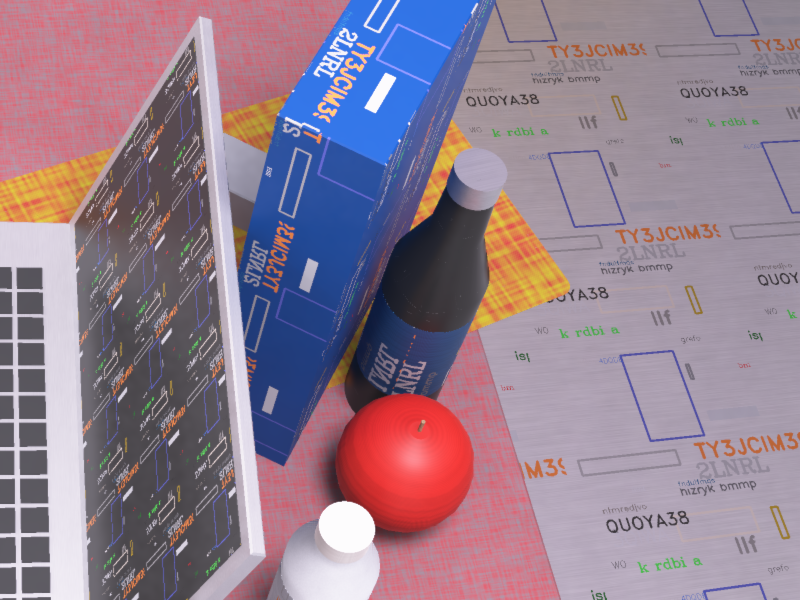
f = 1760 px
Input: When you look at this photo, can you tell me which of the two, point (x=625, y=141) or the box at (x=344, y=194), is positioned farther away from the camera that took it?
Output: Point (x=625, y=141).
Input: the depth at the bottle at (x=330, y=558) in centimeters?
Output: 92.5 cm.
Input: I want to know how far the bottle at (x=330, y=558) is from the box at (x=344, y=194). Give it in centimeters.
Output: 19.4 cm.
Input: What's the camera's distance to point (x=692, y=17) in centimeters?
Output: 275.5 cm.
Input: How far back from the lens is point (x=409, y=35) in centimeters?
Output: 90.5 cm.
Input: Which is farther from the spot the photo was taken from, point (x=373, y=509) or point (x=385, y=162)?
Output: Point (x=373, y=509).
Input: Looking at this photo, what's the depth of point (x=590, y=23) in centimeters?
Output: 269.7 cm.
